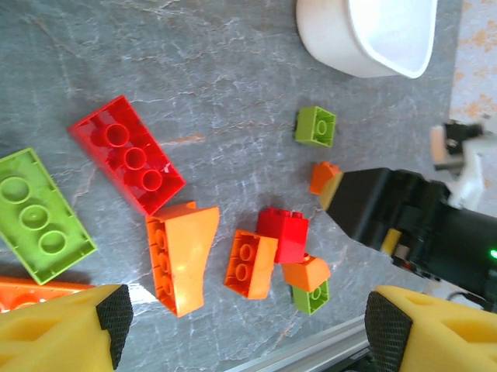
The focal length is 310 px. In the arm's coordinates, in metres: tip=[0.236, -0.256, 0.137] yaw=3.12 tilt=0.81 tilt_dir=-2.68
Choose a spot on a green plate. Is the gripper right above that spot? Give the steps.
Green plate: at (39, 213)
Spot straight below the gripper: (110, 228)
Gap right in the picture ≈ -0.037 m
Gap up in the picture ≈ 0.016 m
Picture right, in the arm's axes = (cos(yaw), sin(yaw)) = (cos(3.12), sin(3.12)) = (-1.000, 0.022)
Picture up, in the arm's axes = (-sin(yaw), cos(yaw)) = (-0.022, -1.000)
Move = gap right × picture right + gap up × picture up = -0.037 × (-1.000, 0.022) + 0.016 × (-0.022, -1.000) = (0.037, -0.017) m
Goal = tip + move = (0.236, -0.256) + (0.037, -0.017) = (0.273, -0.273) m
Distance to move = √(0.037² + (-0.017)²) = 0.041 m
Lined up (within 0.02 m)? 0.041 ≥ 0.02, so no
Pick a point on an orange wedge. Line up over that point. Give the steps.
Orange wedge: at (180, 251)
Spot straight below the gripper: (110, 228)
Gap right in the picture ≈ 0.030 m
Gap up in the picture ≈ -0.014 m
Picture right, in the arm's axes = (cos(yaw), sin(yaw)) = (cos(3.12), sin(3.12)) = (-1.000, 0.022)
Picture up, in the arm's axes = (-sin(yaw), cos(yaw)) = (-0.022, -1.000)
Move = gap right × picture right + gap up × picture up = 0.030 × (-1.000, 0.022) + (-0.014) × (-0.022, -1.000) = (-0.030, 0.015) m
Goal = tip + move = (0.236, -0.256) + (-0.030, 0.015) = (0.206, -0.241) m
Distance to move = √((-0.030)² + 0.015²) = 0.034 m
Lined up before the move (within 0.02 m)? 0.034 ≥ 0.02, so no
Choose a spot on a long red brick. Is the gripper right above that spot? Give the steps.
Long red brick: at (128, 155)
Spot straight below the gripper: (110, 228)
Gap right in the picture ≈ 0.007 m
Gap up in the picture ≈ 0.045 m
Picture right, in the arm's axes = (cos(yaw), sin(yaw)) = (cos(3.12), sin(3.12)) = (-1.000, 0.022)
Picture up, in the arm's axes = (-sin(yaw), cos(yaw)) = (-0.022, -1.000)
Move = gap right × picture right + gap up × picture up = 0.007 × (-1.000, 0.022) + 0.045 × (-0.022, -1.000) = (-0.008, -0.045) m
Goal = tip + move = (0.236, -0.256) + (-0.008, -0.045) = (0.228, -0.301) m
Distance to move = √((-0.008)² + (-0.045)²) = 0.046 m
Lined up (within 0.02 m)? 0.046 ≥ 0.02, so no
